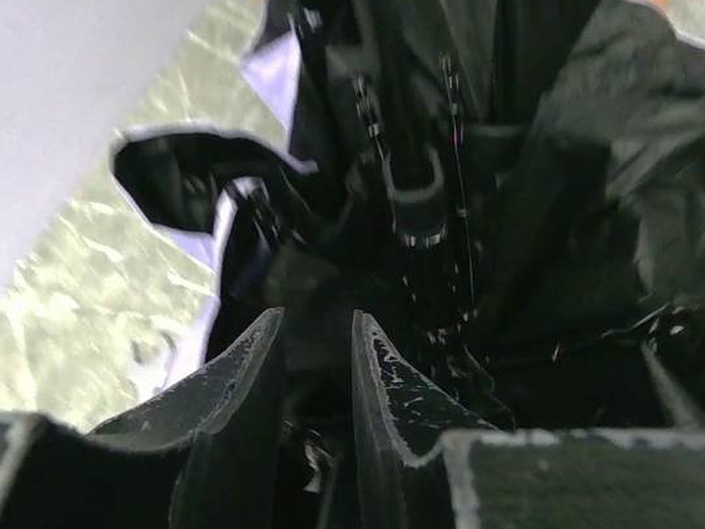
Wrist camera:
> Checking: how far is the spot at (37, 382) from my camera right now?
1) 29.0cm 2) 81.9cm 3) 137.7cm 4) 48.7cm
4
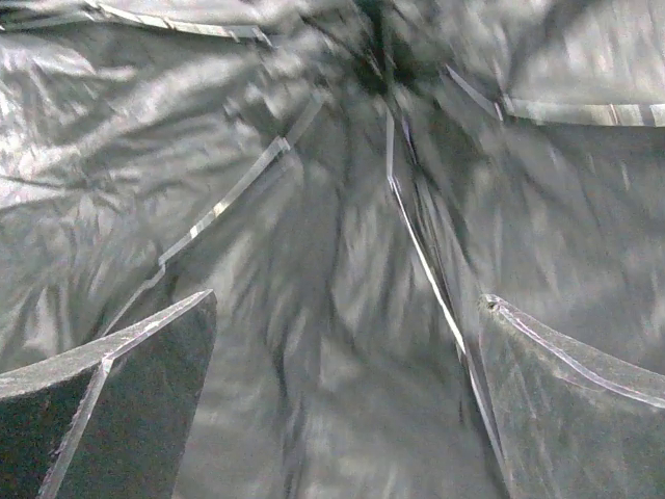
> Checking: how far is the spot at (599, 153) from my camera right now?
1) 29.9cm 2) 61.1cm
1
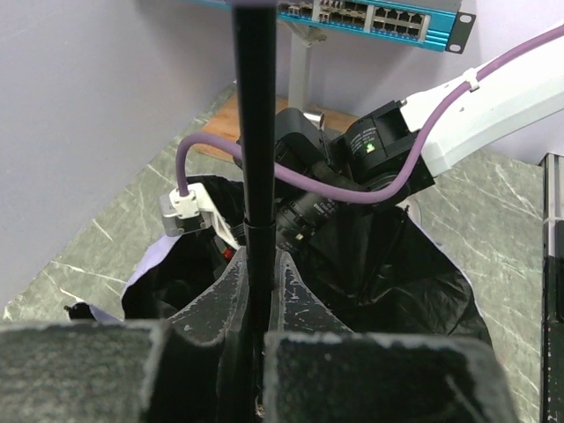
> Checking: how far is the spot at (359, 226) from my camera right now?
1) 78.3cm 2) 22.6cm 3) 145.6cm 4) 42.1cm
4
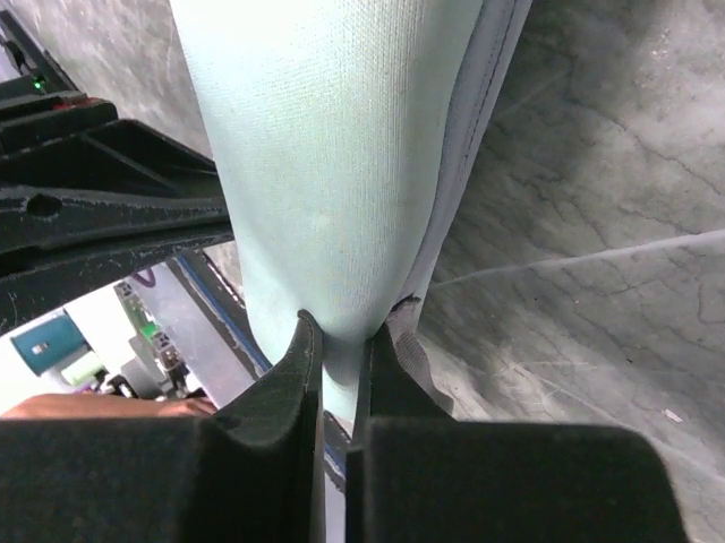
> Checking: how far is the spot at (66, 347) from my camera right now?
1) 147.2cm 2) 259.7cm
2
